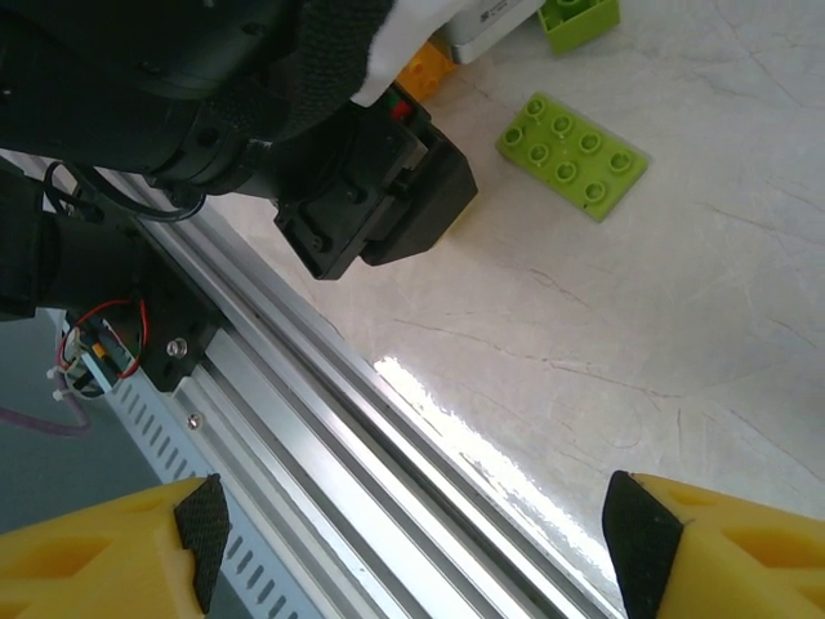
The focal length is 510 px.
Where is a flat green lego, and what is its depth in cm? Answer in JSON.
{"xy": [574, 154], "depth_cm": 22.8}
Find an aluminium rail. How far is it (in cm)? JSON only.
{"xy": [322, 426], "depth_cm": 28.8}
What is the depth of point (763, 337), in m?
0.197
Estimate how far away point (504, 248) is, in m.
0.248
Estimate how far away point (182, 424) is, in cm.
33.6
